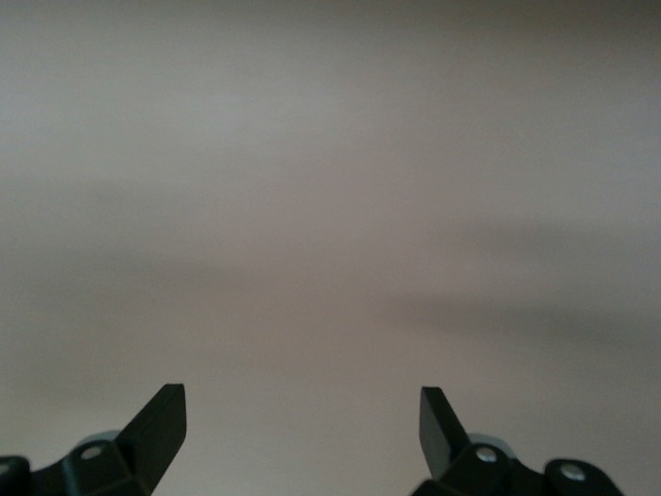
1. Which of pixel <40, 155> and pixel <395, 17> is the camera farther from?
pixel <40, 155>
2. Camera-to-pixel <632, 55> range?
37.8 centimeters
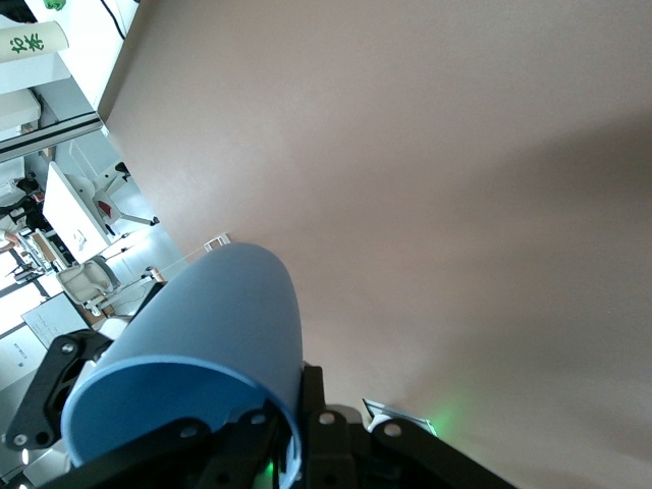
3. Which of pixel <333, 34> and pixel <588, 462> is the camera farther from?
pixel <588, 462>
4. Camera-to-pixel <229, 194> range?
84.8 centimeters
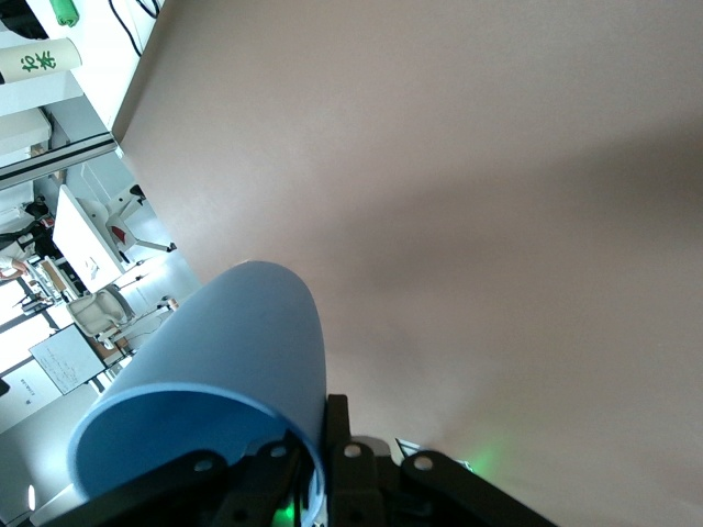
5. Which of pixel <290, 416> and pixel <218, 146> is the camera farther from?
pixel <218, 146>
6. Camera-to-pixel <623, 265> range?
39.8 centimeters
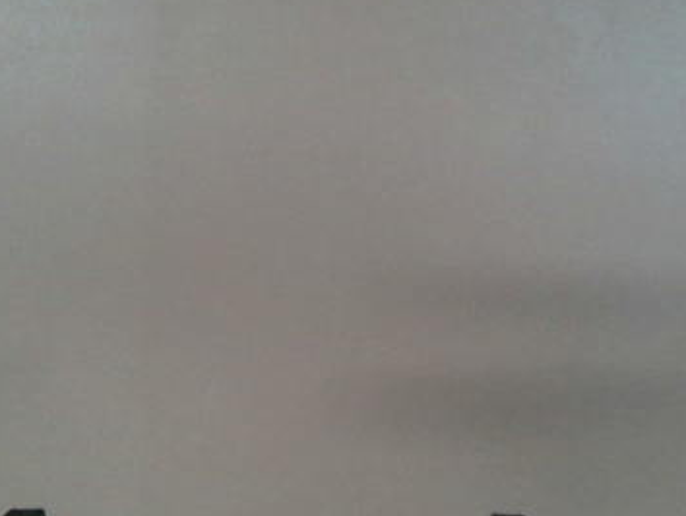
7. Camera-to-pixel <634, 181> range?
55.4 centimeters
